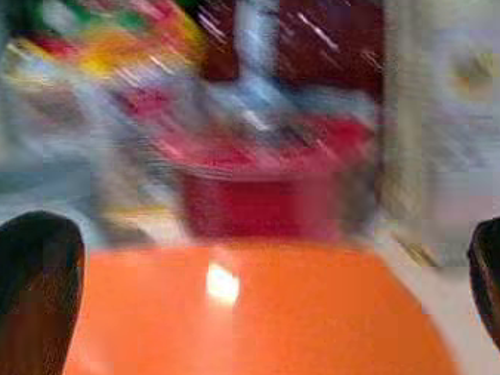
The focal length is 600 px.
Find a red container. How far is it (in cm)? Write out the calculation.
Position in the image: (247, 187)
Opposite edges: (178, 178), (343, 178)
Span in pixels = 343 - 178 = 165 px
Actual span ~ 9.5 cm
Depth = focal length * actual span / span in pixels = 600 * 9.5 / 165 = 34.5 cm
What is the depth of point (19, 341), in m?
0.072
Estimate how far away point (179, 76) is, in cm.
42.4
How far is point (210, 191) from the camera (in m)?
0.335
